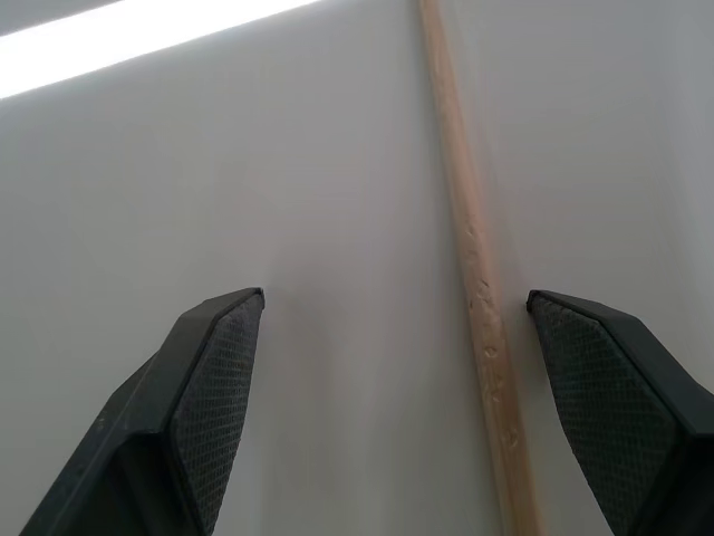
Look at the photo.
Operator: What distance separates the chopstick near [474, 278] from the camera, in inches? Return JSON.
Robot: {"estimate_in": 4.3}
Operator: What distance is there between the spot at [331, 227] and the chopstick near [474, 278], in inches? Return JSON.
Robot: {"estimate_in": 1.6}
Operator: Distance of the spot at [329, 293] from the lens, in inches? Return JSON.
Robot: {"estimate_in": 4.5}
Operator: I need to know if the spot at [331, 227] is closer than 3.5 inches to the camera. Return JSON.
Robot: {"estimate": false}
Operator: Looking at this photo, what's the depth of the spot at [336, 471], in inches? Return JSON.
Robot: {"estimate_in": 4.0}
Operator: Where along the depth axis is the spot at [621, 478], counting from the camera, in inches? Return JSON.
Robot: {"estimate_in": 2.6}
Operator: Looking at this photo, what's the depth of the spot at [619, 432], in inches? Return JSON.
Robot: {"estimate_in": 2.7}
